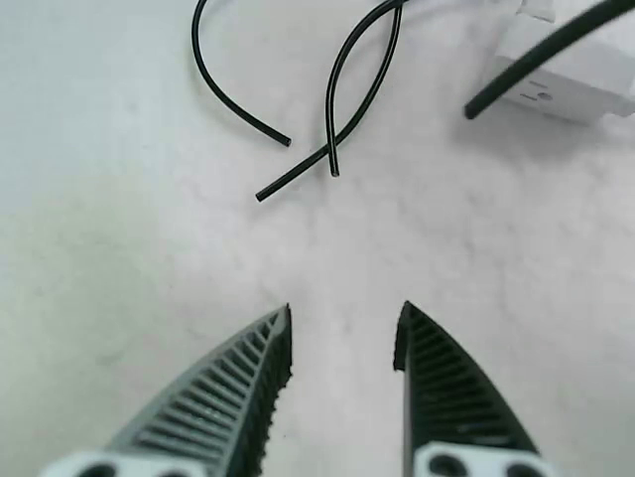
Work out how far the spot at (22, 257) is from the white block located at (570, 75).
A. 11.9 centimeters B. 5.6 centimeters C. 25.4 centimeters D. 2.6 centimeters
C.
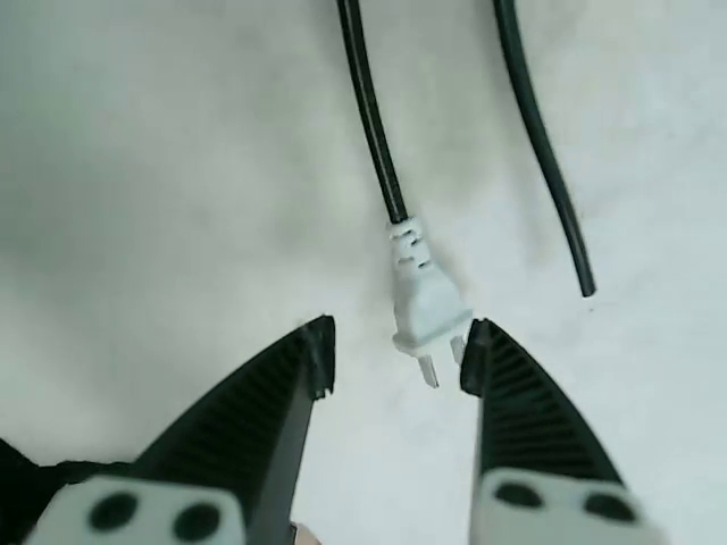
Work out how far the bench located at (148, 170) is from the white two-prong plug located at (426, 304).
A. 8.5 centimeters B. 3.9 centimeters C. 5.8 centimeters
A.
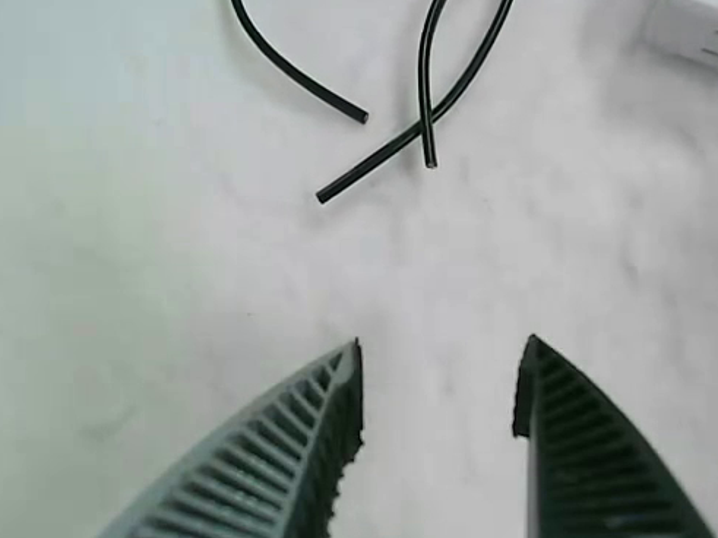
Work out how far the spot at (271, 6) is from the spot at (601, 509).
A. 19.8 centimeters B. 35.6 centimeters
A.
